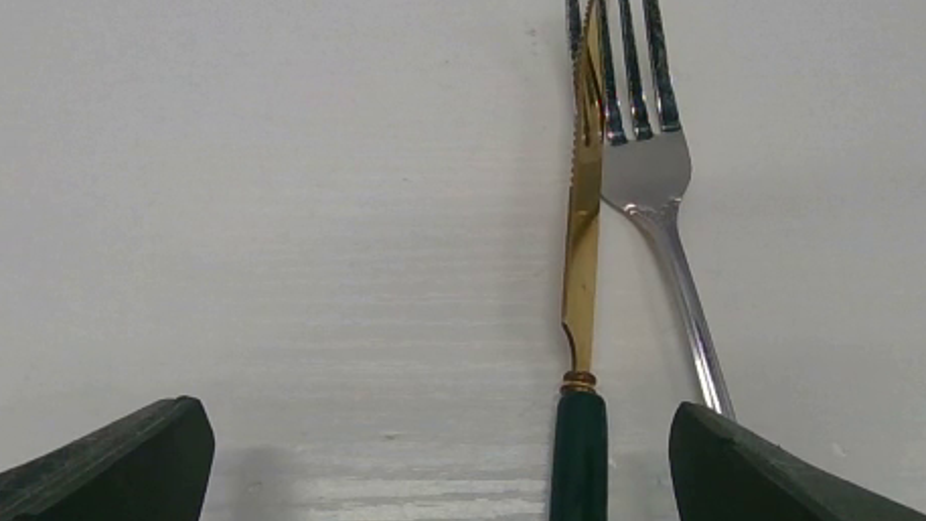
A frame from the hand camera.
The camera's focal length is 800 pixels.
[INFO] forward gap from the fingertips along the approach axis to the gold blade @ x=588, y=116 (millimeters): 86
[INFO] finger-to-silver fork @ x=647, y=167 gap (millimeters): 90
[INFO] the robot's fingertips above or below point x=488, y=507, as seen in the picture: above
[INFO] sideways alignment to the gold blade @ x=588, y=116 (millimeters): right 39
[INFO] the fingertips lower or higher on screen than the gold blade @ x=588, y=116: lower
